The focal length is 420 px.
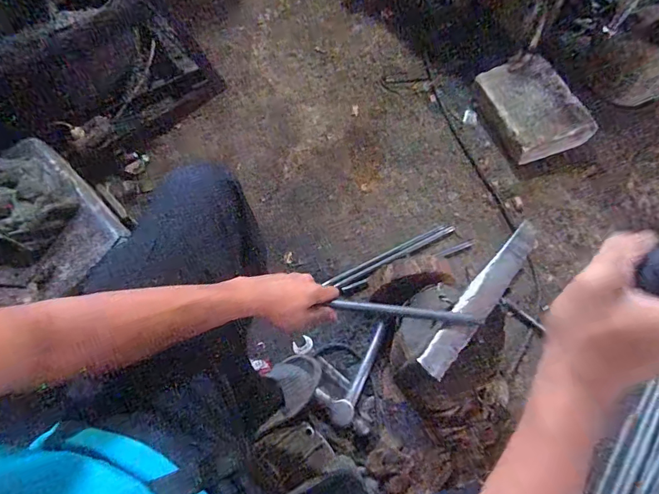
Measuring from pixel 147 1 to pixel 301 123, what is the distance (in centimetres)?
53.1

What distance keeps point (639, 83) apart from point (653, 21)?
143 millimetres

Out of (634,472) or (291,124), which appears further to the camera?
(291,124)

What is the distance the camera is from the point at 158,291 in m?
0.456

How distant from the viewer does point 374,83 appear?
128.7 centimetres

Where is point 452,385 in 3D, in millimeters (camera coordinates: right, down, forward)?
(260, 291, 880)

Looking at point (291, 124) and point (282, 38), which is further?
point (282, 38)

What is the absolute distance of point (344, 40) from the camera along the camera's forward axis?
1.372 meters

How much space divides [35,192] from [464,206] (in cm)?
92.4

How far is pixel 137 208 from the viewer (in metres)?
1.113

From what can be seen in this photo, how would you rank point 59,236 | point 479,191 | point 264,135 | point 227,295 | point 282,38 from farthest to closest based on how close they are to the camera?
1. point 282,38
2. point 264,135
3. point 479,191
4. point 59,236
5. point 227,295

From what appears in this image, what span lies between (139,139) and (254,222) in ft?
1.467

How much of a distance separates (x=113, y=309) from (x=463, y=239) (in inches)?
33.41

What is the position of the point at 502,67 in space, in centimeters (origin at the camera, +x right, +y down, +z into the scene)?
(48.3, -50.0, 116.4)

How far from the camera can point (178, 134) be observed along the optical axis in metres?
1.246

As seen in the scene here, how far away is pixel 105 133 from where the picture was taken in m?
1.205

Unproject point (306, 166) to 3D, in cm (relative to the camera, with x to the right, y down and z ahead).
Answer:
(-6.5, -22.7, 118.2)

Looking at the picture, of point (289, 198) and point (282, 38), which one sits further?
point (282, 38)

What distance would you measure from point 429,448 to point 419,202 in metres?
0.581

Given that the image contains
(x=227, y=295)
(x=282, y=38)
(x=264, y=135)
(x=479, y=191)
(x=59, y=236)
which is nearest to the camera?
(x=227, y=295)

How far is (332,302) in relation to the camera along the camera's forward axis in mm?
595

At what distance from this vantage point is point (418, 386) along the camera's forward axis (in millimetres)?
893

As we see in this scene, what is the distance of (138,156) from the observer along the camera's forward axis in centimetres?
117.8
